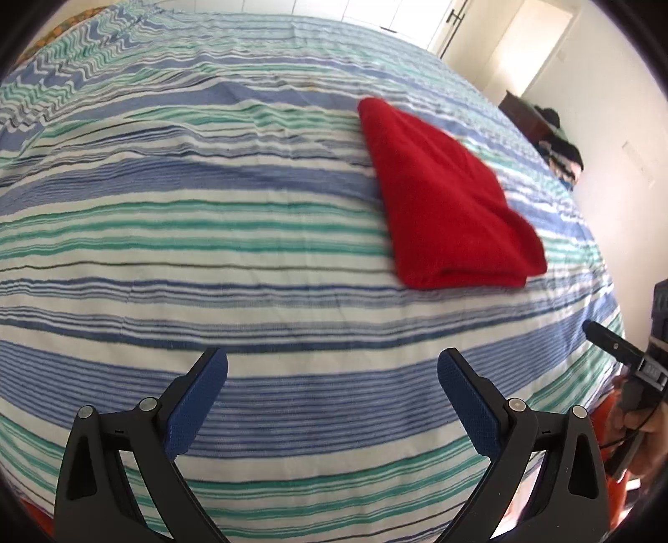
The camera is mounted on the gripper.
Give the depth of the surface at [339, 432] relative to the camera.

0.142 m

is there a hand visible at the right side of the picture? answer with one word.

yes

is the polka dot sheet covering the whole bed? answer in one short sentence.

the sheet isn't polka dot, it's striped, and it covers the top of the bed in view.

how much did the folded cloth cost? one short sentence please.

i can't tell what it cost from a photo.

